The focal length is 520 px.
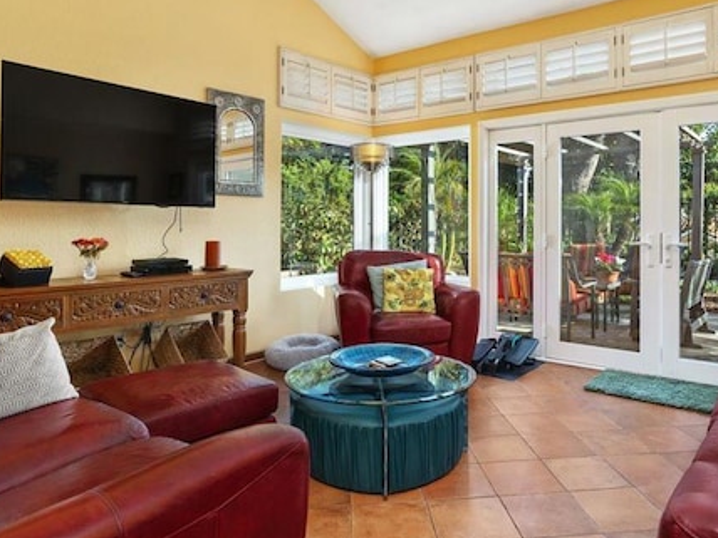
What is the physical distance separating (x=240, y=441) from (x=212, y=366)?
1399 mm

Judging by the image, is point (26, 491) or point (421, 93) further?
point (421, 93)

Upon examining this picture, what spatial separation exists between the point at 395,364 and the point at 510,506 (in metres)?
0.75

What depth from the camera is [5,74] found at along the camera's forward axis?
2.77 metres

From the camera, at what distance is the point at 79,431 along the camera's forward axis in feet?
5.85

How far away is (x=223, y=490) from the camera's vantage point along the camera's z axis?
46.8 inches

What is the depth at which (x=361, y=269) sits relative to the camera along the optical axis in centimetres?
421

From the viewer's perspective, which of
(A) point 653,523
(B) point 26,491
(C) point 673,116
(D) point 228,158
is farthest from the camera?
(D) point 228,158

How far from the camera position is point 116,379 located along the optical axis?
2.42 m

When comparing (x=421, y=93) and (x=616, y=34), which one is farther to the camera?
(x=421, y=93)

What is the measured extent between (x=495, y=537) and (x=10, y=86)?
10.2 ft

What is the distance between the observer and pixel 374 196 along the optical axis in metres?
5.27

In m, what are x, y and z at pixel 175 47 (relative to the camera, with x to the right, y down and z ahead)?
(-1.29, -1.58, 3.72)

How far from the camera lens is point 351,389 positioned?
2.38 metres

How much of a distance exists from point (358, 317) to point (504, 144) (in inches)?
81.1

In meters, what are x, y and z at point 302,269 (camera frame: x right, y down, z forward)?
(-0.50, -0.01, 4.81)

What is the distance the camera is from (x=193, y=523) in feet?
3.72

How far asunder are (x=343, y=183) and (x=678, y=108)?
2947 mm

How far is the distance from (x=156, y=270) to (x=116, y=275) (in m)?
0.26

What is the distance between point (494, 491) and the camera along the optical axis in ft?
7.33

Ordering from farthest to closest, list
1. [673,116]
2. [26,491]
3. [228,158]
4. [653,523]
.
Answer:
[228,158] > [673,116] > [653,523] > [26,491]

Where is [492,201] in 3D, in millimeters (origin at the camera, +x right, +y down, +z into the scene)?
(1196, -602, 4493)

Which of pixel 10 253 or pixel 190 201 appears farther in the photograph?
pixel 190 201
